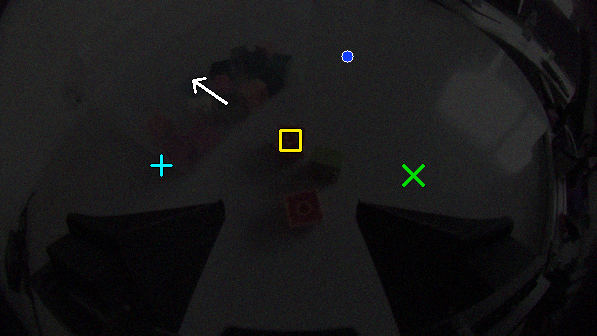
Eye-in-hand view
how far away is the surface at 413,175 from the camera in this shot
approx. 21.6 centimeters
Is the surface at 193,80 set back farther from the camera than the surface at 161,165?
no
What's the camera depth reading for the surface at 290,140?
approx. 23.4 centimeters
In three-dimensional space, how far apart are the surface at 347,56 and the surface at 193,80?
approx. 27.1 centimeters
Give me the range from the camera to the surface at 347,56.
approx. 33.4 centimeters
